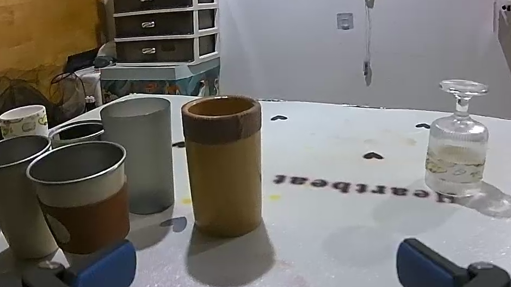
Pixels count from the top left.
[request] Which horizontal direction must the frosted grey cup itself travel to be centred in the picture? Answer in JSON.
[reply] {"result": "right"}
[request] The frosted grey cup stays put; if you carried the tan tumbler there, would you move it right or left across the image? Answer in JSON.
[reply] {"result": "left"}
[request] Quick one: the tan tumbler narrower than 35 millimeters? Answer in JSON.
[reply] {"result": false}
